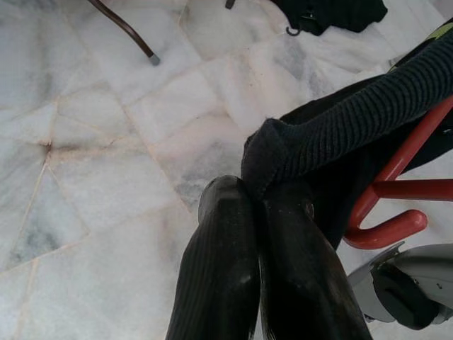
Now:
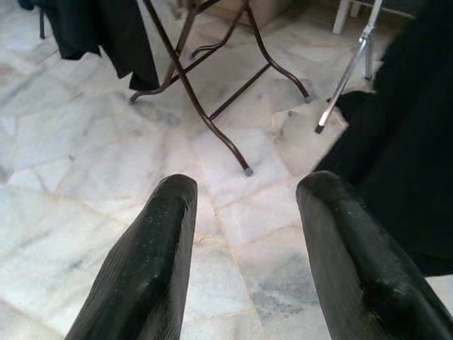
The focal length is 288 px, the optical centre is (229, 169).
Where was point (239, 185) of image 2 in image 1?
[147, 77]
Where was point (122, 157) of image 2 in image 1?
out of view
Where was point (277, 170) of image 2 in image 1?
[187, 55]
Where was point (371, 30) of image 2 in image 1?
out of view
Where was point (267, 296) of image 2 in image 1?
[192, 185]
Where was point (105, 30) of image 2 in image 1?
out of view
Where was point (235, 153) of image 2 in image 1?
[136, 39]
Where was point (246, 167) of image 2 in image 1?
[151, 55]
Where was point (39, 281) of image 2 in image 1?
out of view
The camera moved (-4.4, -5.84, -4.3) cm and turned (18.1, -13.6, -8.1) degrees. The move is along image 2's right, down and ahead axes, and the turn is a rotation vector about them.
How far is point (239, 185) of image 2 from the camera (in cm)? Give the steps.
Match in image 1: (147, 77)
Lens distortion: small
Corrected for the turn = (147, 77) rotated by (-18.1, 13.6, 8.1) degrees = (226, 167)
Parallax in y = 167 - 185 = -18 px
Pixels from centre = 167 - 169 = -2 px
Depth = (focal length · move down - pixels from centre · move ahead) / parallax = (288 · (-5.84) - (-2) · (-4.3)) / (-18) = (-1681.92 - 8.6) / (-18) = -1690.52 / (-18) = 93.9 cm
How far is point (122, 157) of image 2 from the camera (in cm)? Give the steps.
Match in image 1: out of view, so can't triangulate
Depth by eye ≈ 99.1 cm
